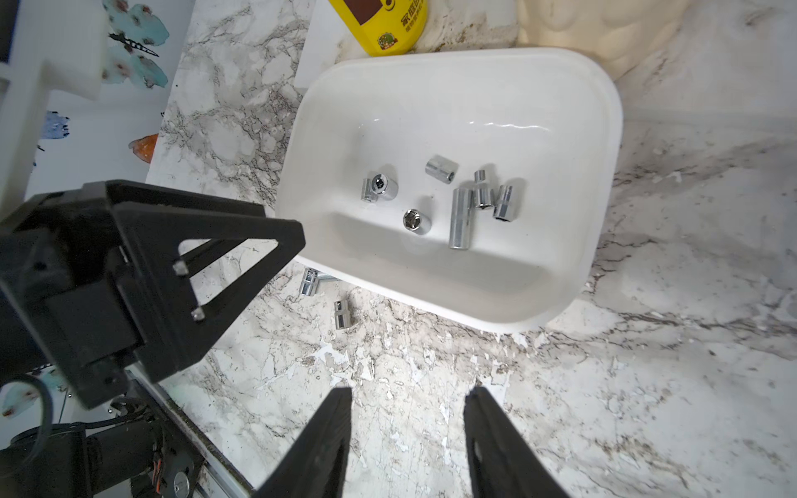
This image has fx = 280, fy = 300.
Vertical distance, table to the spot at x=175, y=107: 0.0 centimetres
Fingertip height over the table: 15.1 centimetres
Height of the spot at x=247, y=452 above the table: 0.0 centimetres
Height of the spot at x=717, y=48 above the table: 1.5 centimetres
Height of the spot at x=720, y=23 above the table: 1.6 centimetres
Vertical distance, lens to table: 24.2 centimetres
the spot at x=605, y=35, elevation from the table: 6.6 centimetres
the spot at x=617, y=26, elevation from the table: 7.1 centimetres
